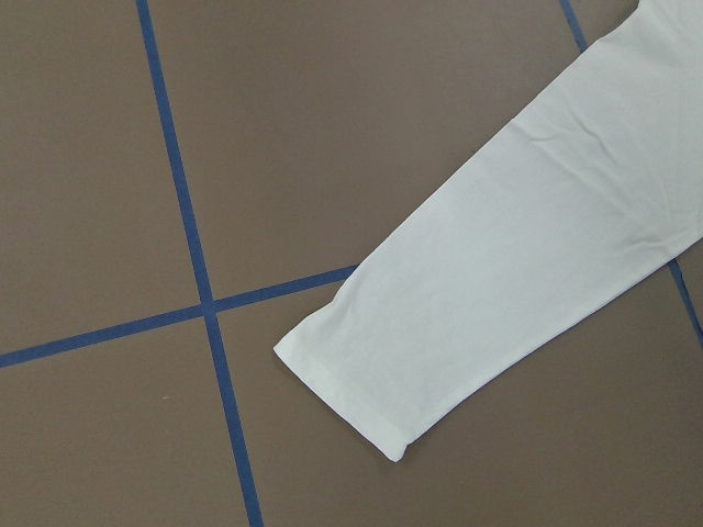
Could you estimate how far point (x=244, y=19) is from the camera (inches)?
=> It's 18.6 in away.
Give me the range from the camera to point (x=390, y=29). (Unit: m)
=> That's 0.484 m.
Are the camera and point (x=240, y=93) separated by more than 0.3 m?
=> Yes.
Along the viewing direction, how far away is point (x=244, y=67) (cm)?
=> 46.2 cm or so.
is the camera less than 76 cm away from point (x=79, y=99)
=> Yes.
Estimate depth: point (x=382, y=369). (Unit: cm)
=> Estimated at 40.7 cm.
